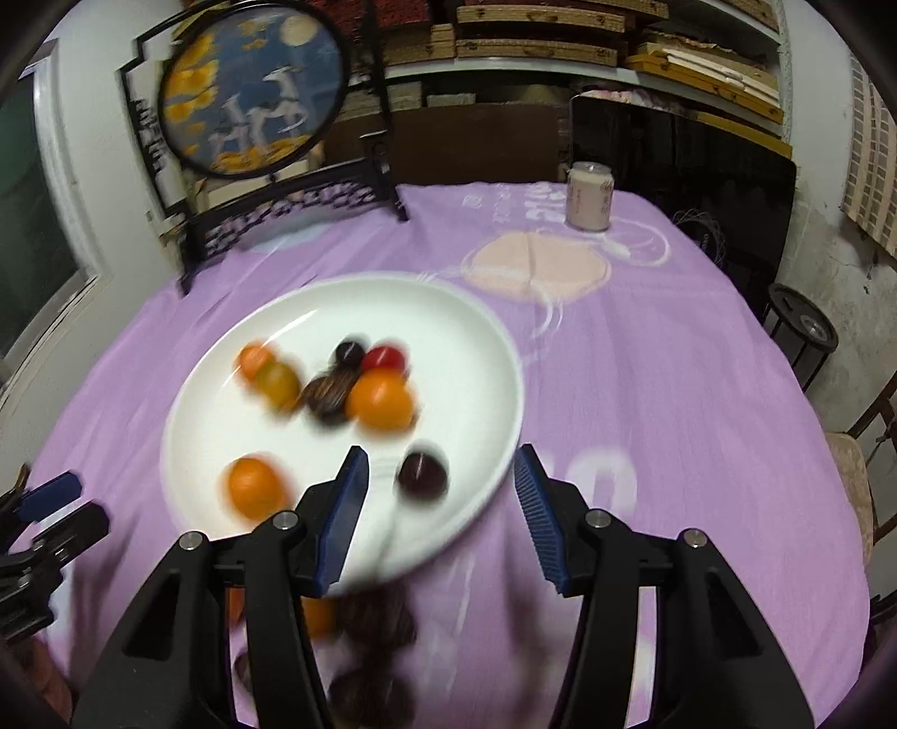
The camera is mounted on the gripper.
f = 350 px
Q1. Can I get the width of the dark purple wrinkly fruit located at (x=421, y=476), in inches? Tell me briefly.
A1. The dark purple wrinkly fruit located at (x=421, y=476): about 1.0 inches.

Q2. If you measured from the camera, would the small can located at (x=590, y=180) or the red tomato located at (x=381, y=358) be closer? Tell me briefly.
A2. The red tomato, it seems.

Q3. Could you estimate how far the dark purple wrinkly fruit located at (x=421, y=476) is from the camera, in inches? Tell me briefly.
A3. Roughly 6.5 inches.

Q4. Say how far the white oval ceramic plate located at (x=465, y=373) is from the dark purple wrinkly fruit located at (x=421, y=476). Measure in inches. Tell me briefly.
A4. Straight line: 3.6 inches.

